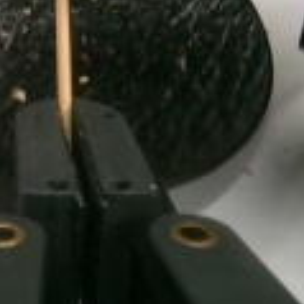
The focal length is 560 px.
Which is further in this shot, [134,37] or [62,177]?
[134,37]

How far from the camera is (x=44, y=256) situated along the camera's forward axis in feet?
0.222

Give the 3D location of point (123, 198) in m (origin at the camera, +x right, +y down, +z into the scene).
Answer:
(-0.004, 0.006, 0.078)

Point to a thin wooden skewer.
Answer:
(60, 39)

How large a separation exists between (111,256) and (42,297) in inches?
0.76

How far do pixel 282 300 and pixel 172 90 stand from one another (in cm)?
15.0

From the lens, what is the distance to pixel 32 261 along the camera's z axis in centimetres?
6.6

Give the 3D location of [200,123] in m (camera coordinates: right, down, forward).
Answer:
(0.015, -0.010, 0.197)

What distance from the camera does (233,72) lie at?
0.223 metres

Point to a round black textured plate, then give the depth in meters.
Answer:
(182, 49), 0.229 meters

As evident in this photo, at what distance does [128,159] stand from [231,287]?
0.092 feet

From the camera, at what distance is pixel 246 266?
7.0 cm

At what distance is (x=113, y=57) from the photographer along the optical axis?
0.214 meters

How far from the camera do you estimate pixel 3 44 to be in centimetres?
19.5

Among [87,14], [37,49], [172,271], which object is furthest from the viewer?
[87,14]

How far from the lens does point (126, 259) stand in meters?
0.080

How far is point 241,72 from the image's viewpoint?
0.733 ft

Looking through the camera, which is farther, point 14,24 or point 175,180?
point 14,24
